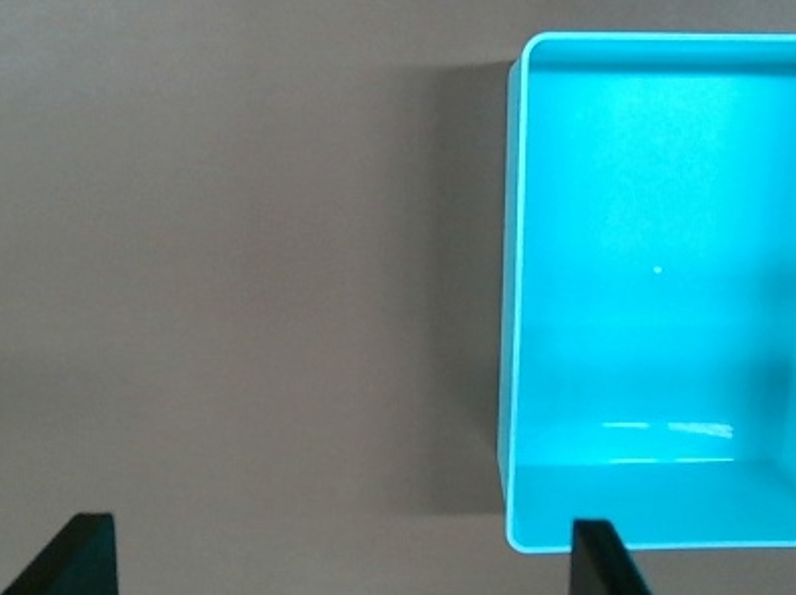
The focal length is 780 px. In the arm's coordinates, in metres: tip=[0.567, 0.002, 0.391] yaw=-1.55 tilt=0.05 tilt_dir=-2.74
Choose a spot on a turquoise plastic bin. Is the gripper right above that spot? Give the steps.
Turquoise plastic bin: at (716, 535)
Where the gripper would land: (369, 246)
Offset right in the picture ~ 0.220 m
Offset up in the picture ~ -0.180 m
Picture right, in the arm's axes = (cos(yaw), sin(yaw)) = (cos(-1.55), sin(-1.55)) = (0.021, -1.000)
Picture up, in the arm's axes = (-sin(yaw), cos(yaw)) = (1.000, 0.021)
Move = offset right * picture right + offset up * picture up = 0.220 * (0.021, -1.000) + (-0.180) * (1.000, 0.021) = (-0.175, -0.224) m
Target = tip + move = (0.567, 0.002) + (-0.175, -0.224) = (0.392, -0.222) m
Length of the move = sqrt((-0.175)**2 + (-0.224)**2) = 0.284 m
Lined up (within 0.02 m)? 0.284 >= 0.02, so no
